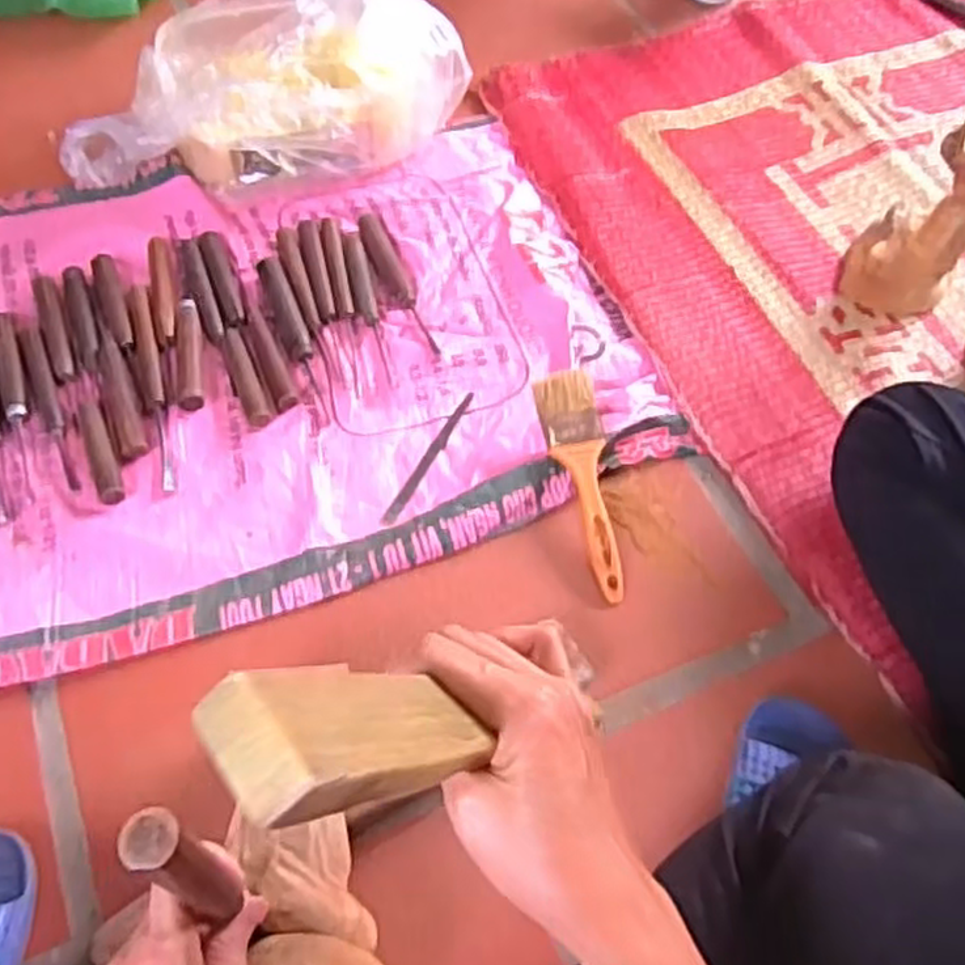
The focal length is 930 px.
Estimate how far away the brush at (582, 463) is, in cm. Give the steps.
Opposite edges: (558, 372), (616, 605)
True size across the line of sight ≈ 18.5 cm
Size in pixels = √((616 − 558)² + (605 − 372)²) = 240 px
Depth = focal length × true size / size in pixels = 930 × 18.5 / 240 = 71.7 cm
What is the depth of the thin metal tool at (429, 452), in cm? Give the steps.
Opposite edges: (472, 394), (385, 524)
True size across the line of sight ≈ 12.7 cm
Size in pixels = √((472 − 385)² + (524 − 394)²) = 156 px
Depth = focal length × true size / size in pixels = 930 × 12.7 / 156 = 75.7 cm
